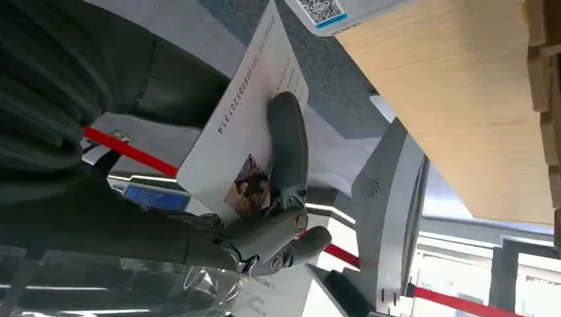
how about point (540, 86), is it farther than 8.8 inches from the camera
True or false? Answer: false
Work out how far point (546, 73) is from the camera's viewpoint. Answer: Point (546, 73) lies at roughly 3.7 inches from the camera.
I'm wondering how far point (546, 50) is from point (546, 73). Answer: The distance from point (546, 73) to point (546, 50) is 0.3 inches.
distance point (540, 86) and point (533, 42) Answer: A straight line from point (540, 86) to point (533, 42) would be 0.7 inches long.
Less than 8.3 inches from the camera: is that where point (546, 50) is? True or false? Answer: true
